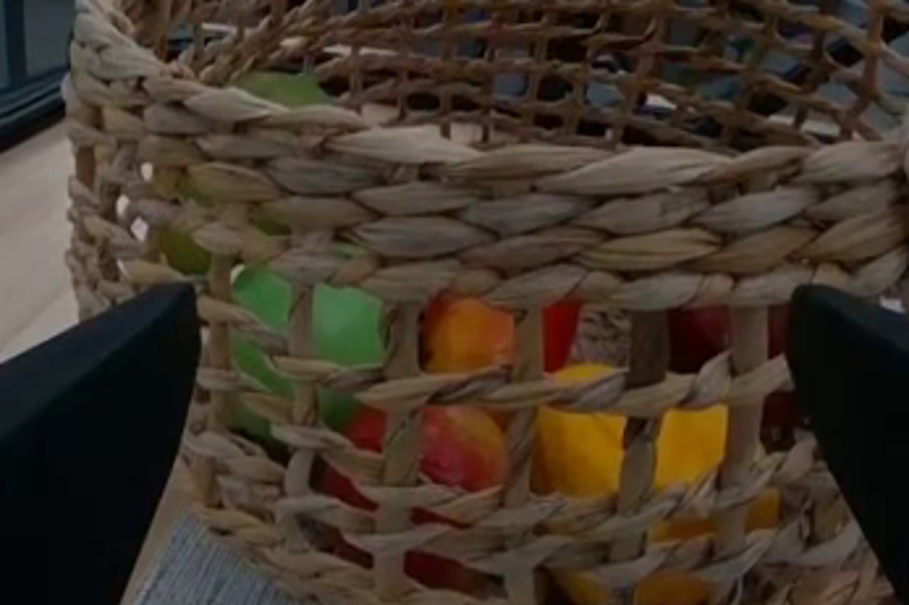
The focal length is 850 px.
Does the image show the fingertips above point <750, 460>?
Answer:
yes
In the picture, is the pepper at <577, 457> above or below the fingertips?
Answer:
below
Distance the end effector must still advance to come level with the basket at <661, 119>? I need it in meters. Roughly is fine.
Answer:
0.27m
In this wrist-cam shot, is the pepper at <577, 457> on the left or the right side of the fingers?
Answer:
right
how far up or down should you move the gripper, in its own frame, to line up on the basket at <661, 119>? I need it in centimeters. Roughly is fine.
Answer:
down: 5cm
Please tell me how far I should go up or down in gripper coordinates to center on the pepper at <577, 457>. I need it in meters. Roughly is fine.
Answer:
down: 0.06m
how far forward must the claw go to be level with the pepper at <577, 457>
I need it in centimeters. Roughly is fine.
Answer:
5cm
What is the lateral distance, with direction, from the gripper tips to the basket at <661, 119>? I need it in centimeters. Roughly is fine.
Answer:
right: 9cm
